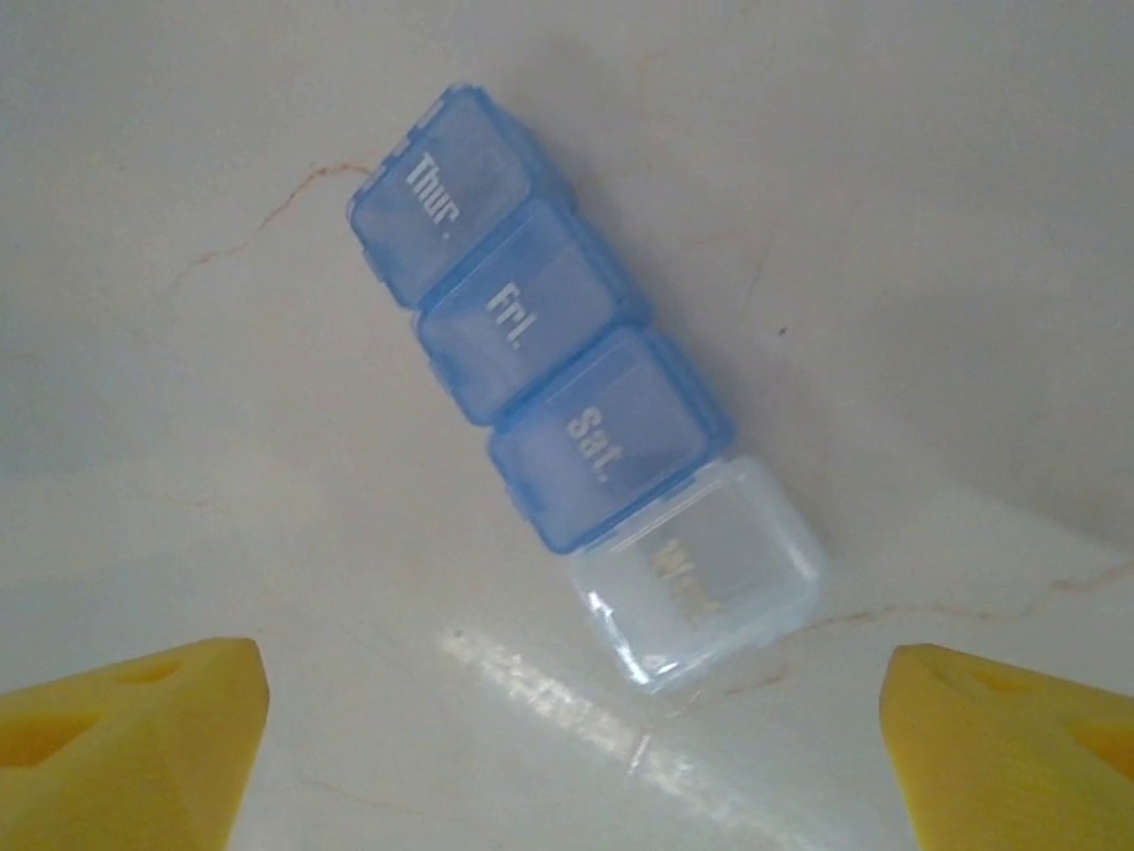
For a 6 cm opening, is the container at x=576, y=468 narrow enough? Yes.
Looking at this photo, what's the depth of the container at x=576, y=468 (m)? About 0.126 m from the camera.
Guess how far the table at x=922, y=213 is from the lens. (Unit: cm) 11.8 cm or so.
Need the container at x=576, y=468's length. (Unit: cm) 11.4 cm.
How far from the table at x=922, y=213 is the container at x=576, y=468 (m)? roughly 0.074 m
